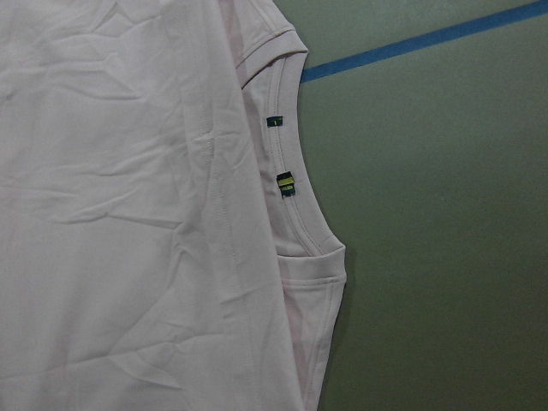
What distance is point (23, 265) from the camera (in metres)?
0.360

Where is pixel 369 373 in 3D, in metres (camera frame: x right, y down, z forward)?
(0.065, 0.117, 0.273)

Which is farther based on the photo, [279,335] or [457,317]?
[279,335]

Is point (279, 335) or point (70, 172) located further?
point (70, 172)

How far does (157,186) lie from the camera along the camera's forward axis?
0.331 meters

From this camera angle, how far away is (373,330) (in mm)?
275

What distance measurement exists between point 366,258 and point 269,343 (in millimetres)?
95

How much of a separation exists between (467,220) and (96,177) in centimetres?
30.1

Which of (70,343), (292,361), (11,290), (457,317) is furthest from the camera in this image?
(11,290)

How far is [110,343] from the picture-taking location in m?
0.327

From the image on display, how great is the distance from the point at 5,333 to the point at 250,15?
353 millimetres

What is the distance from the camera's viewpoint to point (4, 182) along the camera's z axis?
0.375 m

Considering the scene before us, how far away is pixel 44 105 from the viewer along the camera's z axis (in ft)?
1.219

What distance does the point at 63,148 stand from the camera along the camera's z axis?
0.361 meters

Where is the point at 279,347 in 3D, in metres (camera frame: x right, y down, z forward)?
(0.003, 0.104, 0.287)

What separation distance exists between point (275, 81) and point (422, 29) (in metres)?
0.114

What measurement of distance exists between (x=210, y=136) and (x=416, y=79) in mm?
162

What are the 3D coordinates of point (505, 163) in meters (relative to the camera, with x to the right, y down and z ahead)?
(0.154, -0.027, 0.263)

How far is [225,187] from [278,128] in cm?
6.3

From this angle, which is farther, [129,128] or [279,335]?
[129,128]

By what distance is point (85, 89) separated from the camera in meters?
0.362

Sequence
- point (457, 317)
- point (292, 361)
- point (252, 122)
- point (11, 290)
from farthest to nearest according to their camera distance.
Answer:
point (11, 290) → point (252, 122) → point (292, 361) → point (457, 317)

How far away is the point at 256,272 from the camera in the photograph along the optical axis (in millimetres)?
295
